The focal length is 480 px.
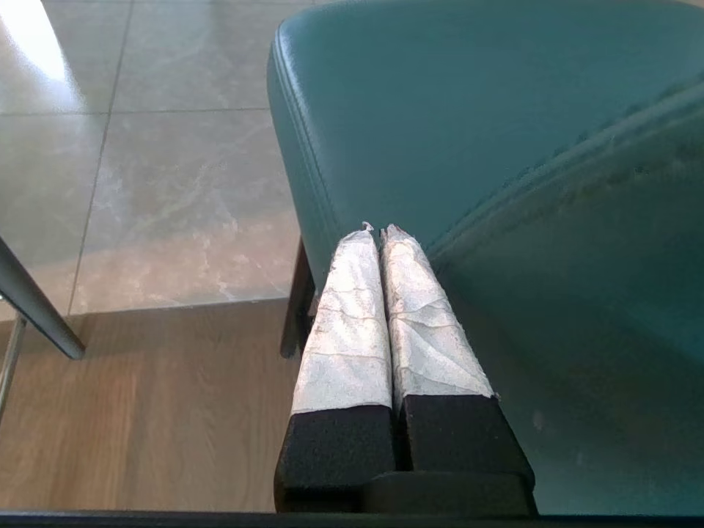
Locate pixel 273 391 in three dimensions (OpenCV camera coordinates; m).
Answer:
(-0.129, 0.212, 0.778)

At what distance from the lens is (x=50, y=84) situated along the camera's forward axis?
117.5cm

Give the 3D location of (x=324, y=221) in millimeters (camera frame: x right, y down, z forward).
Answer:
(-14, -22, 239)

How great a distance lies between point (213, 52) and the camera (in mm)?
1352

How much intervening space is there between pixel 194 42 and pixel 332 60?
126.5 cm

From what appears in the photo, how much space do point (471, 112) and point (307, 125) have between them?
10.2 centimetres

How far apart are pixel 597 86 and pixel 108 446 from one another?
76.1 cm

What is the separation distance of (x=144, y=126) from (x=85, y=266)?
1.396 feet

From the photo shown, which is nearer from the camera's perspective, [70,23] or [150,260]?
[150,260]

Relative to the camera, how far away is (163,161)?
107.7 cm

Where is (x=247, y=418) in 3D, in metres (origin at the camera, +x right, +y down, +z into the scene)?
(-0.166, 0.246, 0.745)

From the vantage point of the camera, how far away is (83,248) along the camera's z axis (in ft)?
2.97

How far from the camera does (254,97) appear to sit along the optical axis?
1.26 m

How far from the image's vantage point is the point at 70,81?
119.3 centimetres

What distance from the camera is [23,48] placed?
1.25 meters

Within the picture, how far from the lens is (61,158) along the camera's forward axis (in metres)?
1.04

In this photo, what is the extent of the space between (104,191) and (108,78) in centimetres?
41.4

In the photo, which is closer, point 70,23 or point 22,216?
point 22,216

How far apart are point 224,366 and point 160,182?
1.575 ft

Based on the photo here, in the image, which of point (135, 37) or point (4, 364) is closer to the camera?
point (4, 364)

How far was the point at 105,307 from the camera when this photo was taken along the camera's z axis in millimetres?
835

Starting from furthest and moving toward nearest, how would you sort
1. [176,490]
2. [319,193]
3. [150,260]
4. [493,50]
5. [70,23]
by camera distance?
[70,23] > [150,260] > [176,490] > [493,50] > [319,193]

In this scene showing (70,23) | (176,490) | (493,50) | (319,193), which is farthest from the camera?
(70,23)
